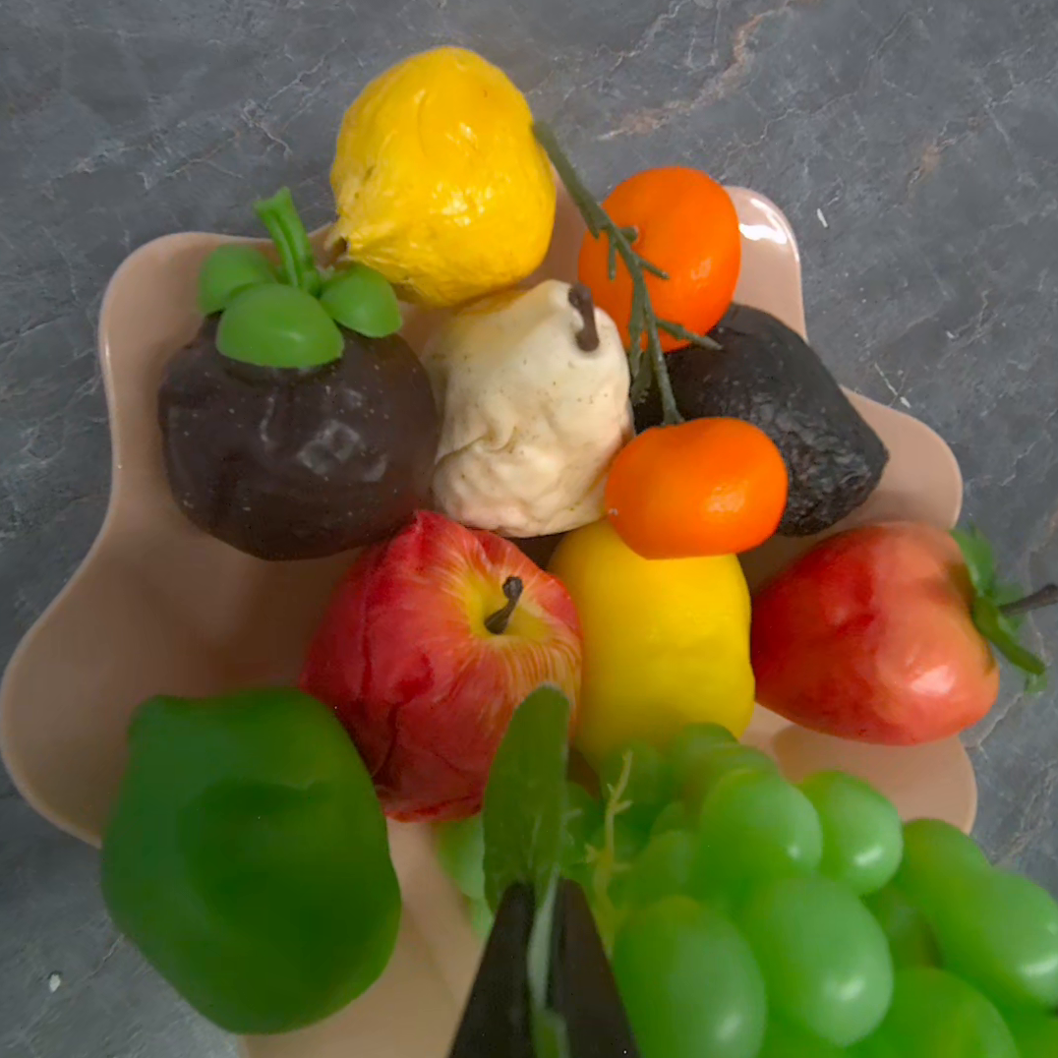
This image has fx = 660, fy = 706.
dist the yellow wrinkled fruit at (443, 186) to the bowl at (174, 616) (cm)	11
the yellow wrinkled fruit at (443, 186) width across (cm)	5
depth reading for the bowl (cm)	16
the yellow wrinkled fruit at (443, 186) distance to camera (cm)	15
